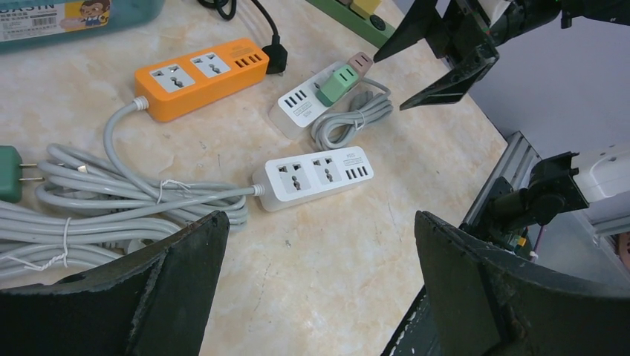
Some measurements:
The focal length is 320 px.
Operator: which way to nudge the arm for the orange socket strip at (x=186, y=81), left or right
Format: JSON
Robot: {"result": "left"}
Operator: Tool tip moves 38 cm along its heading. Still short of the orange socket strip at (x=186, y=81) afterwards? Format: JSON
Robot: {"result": false}
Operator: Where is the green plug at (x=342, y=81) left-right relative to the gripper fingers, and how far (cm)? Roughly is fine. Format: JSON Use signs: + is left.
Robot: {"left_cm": -3}
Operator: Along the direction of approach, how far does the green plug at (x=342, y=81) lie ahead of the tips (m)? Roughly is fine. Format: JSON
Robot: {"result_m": 0.27}
